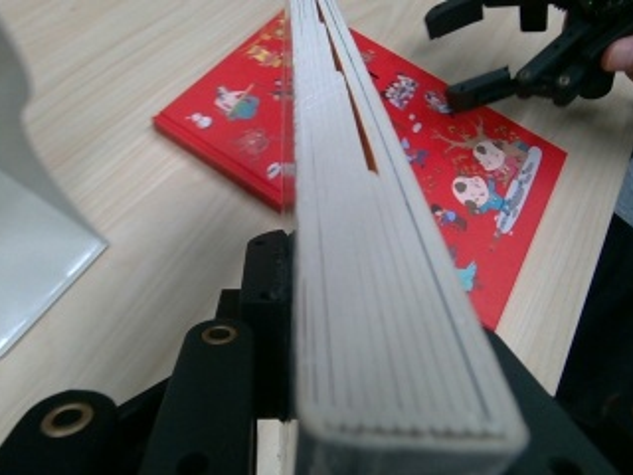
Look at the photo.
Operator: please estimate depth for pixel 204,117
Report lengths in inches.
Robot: 11 inches
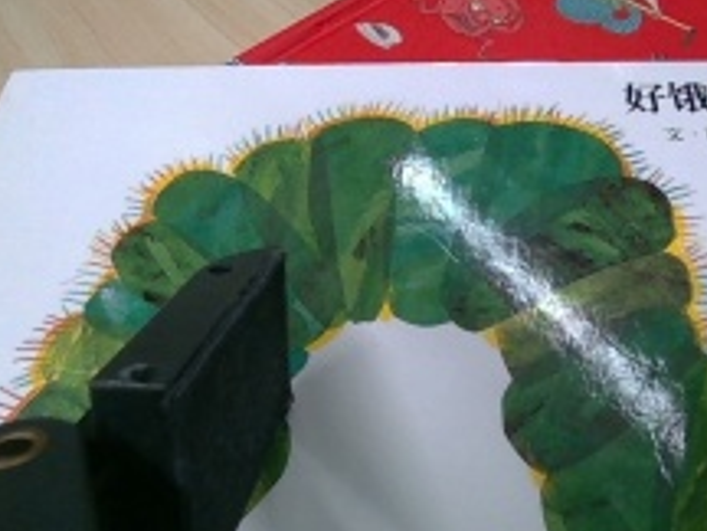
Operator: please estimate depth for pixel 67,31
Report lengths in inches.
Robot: 8 inches
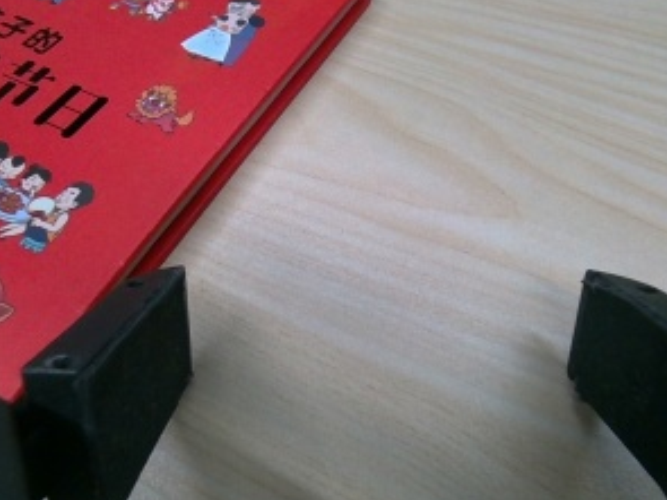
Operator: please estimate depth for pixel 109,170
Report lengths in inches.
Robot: 4 inches
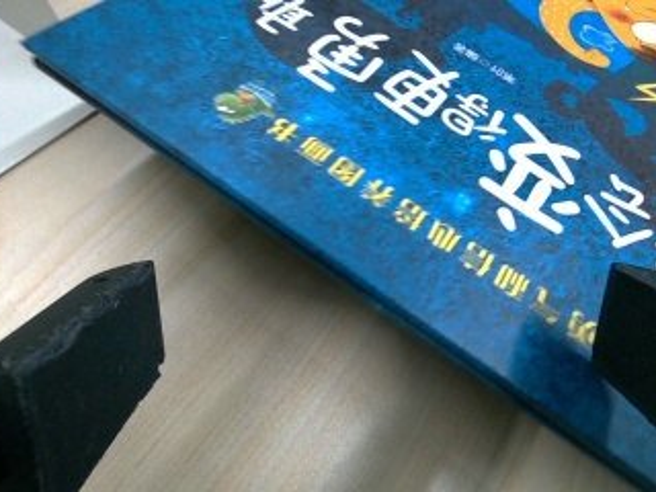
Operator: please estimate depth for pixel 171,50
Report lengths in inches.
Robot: 5 inches
